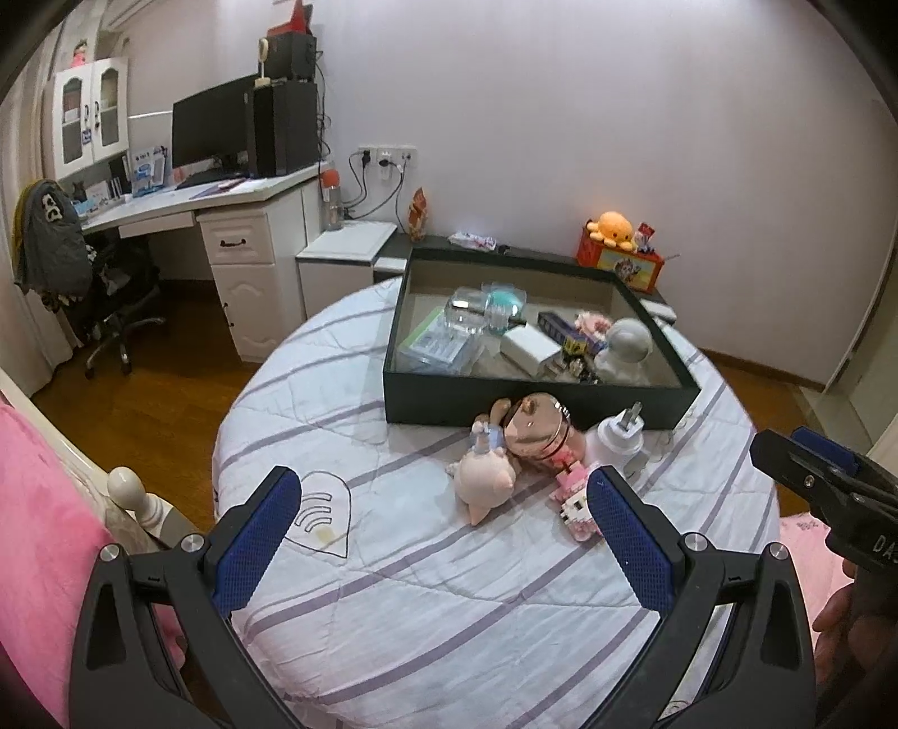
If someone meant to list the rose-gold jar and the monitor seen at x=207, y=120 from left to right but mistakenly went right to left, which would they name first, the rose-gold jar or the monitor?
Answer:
the rose-gold jar
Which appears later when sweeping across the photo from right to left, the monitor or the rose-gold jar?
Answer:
the monitor
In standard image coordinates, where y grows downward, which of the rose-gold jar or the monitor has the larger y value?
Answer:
the rose-gold jar
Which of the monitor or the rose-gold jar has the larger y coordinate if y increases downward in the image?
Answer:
the rose-gold jar
